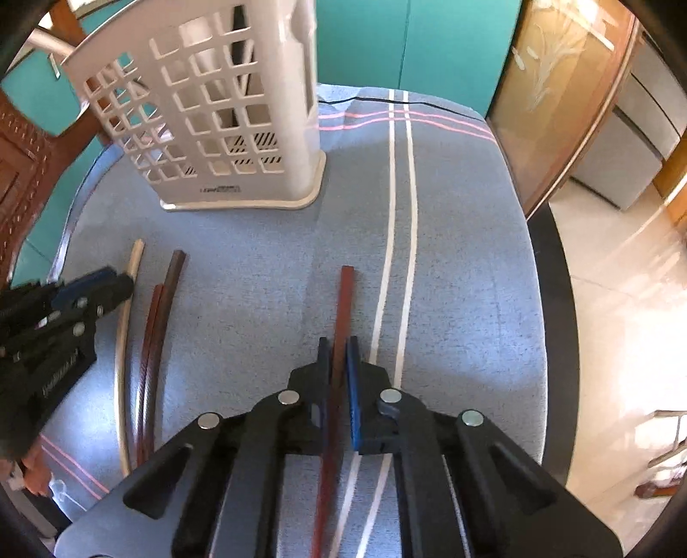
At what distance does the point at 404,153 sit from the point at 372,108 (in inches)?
2.62

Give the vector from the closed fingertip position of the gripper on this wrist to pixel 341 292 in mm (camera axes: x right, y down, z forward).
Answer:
(0, -29, 9)

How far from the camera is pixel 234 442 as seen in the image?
65 millimetres

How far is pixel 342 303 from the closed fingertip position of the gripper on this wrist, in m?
0.025

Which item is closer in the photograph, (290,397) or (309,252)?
(290,397)

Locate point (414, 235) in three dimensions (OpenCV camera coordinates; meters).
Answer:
(0.043, -0.026, 0.149)

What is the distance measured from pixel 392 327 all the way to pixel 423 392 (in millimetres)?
36

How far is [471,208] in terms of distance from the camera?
0.152m

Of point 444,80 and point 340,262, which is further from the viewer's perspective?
point 444,80

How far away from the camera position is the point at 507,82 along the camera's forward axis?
689mm

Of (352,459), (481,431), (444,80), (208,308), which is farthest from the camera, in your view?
(444,80)

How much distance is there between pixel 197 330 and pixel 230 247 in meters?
0.056

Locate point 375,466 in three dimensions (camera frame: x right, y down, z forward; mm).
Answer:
(16, 86, 99)

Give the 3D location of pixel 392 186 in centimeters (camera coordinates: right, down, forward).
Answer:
(3.4, -6.0, 16.4)

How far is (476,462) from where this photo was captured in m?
0.049

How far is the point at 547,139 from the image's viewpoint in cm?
51.5

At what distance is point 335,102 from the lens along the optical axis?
0.207 meters

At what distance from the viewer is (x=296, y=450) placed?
0.225 feet

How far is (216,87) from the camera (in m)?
0.092

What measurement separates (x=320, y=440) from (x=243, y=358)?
7.3cm

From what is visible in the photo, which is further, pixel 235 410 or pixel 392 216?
pixel 392 216

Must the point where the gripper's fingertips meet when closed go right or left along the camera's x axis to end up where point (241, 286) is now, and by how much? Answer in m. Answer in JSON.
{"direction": "left", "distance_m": 0.057}

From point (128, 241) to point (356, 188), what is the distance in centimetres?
18.4

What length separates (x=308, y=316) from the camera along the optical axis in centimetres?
13.5

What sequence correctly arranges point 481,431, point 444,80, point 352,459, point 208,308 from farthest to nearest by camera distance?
1. point 444,80
2. point 208,308
3. point 352,459
4. point 481,431

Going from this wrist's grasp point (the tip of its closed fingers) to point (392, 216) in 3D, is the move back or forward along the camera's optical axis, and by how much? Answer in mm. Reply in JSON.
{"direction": "forward", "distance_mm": 26}

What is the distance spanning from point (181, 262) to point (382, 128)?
0.593 feet
